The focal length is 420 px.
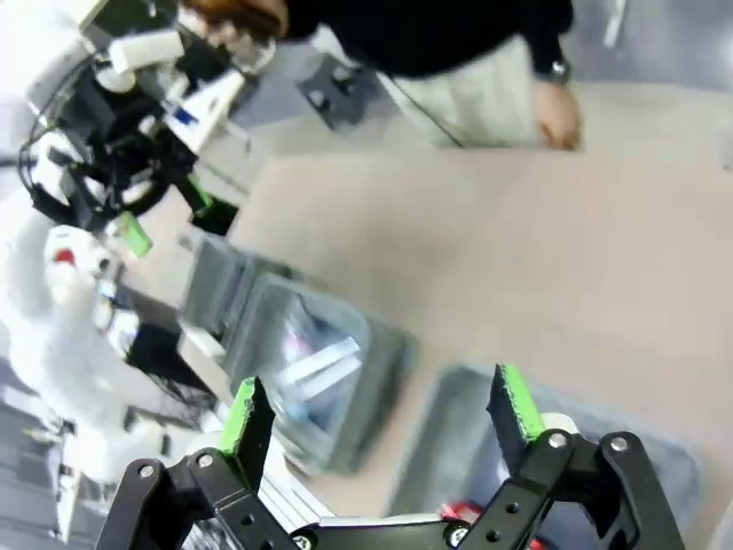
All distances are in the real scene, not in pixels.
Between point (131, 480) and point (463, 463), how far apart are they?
1.269ft

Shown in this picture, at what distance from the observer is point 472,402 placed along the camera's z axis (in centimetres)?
41.9

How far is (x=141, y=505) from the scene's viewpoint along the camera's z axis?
78 mm

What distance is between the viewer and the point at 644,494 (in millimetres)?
70

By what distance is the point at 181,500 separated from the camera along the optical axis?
91 mm

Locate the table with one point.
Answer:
[515, 264]

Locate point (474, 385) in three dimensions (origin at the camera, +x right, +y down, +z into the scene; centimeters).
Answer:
(12.1, 10.4, 42.1)

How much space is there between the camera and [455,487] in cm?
40.1

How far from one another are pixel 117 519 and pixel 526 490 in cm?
9.1

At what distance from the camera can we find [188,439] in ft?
2.815

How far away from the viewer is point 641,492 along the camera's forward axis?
0.232ft

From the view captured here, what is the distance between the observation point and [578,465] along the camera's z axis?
0.088m

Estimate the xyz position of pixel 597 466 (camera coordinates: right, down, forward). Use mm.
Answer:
(59, 45, 86)
